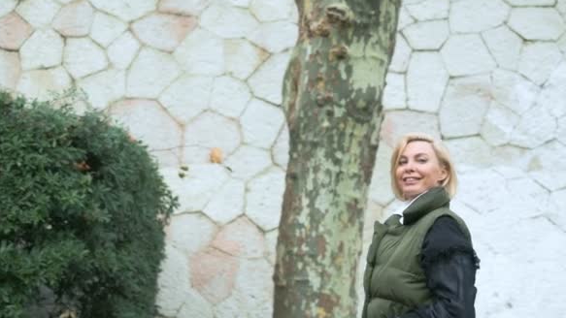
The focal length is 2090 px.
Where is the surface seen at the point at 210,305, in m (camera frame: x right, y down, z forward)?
(-0.39, 0.79, 11.26)

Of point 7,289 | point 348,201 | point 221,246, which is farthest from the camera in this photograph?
point 221,246

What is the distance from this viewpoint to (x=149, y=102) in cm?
1215

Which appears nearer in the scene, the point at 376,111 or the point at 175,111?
the point at 376,111

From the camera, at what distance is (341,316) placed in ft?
20.9

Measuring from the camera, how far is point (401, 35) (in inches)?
476

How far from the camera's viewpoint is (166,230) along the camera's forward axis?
11413 mm

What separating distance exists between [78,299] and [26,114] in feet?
4.22

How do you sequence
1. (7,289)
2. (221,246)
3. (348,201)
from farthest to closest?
(221,246) > (7,289) > (348,201)

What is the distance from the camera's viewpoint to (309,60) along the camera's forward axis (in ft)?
21.6

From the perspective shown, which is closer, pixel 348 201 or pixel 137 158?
pixel 348 201

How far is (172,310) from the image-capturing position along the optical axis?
11257 mm

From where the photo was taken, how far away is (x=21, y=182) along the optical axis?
27.6 ft

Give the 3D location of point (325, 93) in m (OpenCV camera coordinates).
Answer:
(0.13, -0.20, 6.44)

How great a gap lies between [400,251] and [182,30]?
6.32 meters

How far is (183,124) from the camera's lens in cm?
1199

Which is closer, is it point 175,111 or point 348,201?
point 348,201

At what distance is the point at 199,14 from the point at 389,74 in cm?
125

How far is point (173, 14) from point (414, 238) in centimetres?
645

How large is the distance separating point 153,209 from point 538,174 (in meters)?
2.53

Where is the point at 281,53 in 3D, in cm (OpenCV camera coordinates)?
(-1, -61, 1216)

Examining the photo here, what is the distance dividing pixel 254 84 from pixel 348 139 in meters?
5.69

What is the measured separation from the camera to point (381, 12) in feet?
21.8
